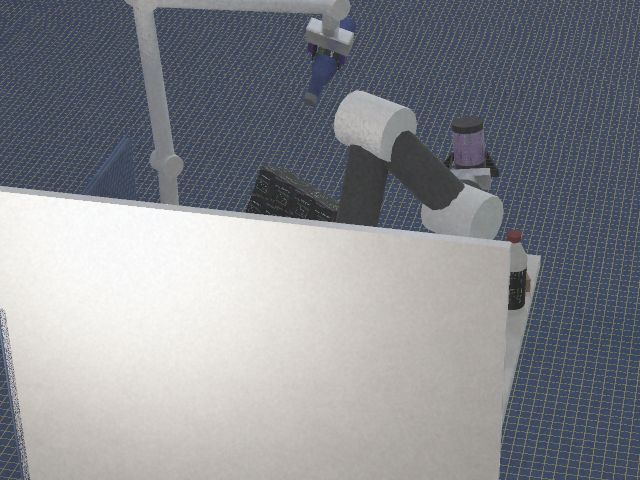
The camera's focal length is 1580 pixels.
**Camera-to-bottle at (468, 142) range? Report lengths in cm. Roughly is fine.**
Approximately 328 cm.

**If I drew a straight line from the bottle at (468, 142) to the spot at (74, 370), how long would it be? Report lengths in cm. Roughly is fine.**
Approximately 93 cm.

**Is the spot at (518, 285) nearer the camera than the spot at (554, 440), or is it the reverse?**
The spot at (518, 285).

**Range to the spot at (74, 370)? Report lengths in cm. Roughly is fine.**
Approximately 306 cm.

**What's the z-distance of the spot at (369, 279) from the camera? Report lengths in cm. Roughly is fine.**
Approximately 278 cm.

